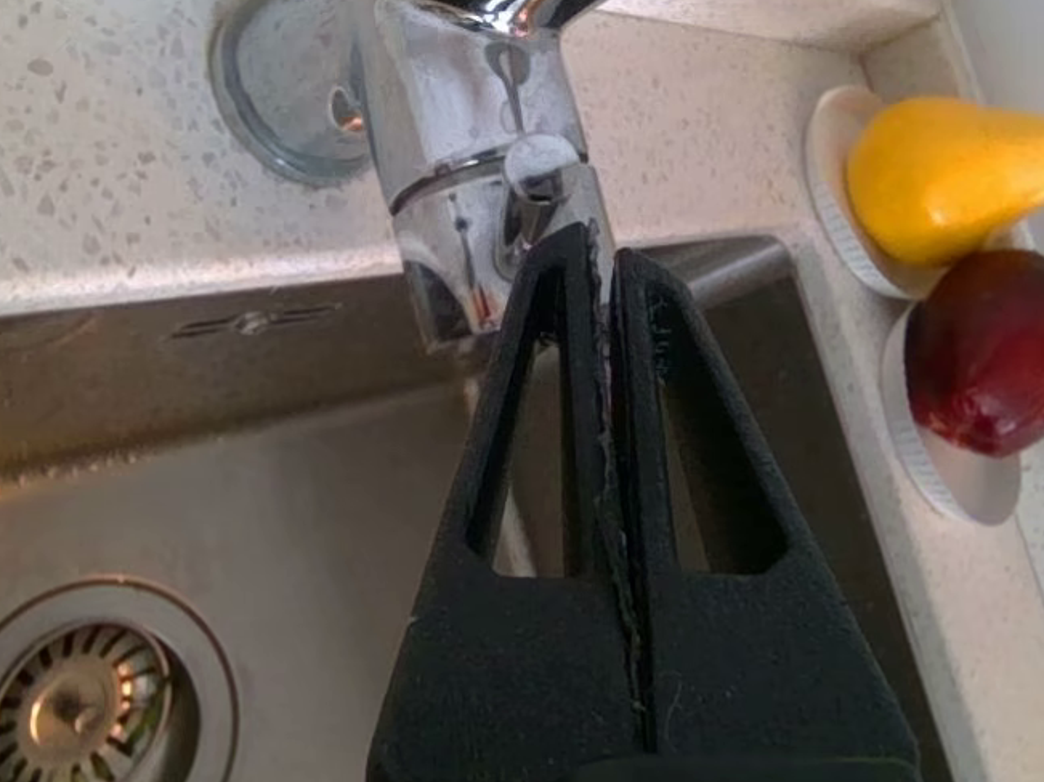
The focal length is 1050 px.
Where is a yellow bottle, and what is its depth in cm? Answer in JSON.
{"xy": [956, 165], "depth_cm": 42.8}
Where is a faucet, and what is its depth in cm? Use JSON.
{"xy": [385, 66], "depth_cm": 21.6}
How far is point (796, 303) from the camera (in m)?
0.44
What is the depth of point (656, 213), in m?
0.36
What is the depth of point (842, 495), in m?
0.43
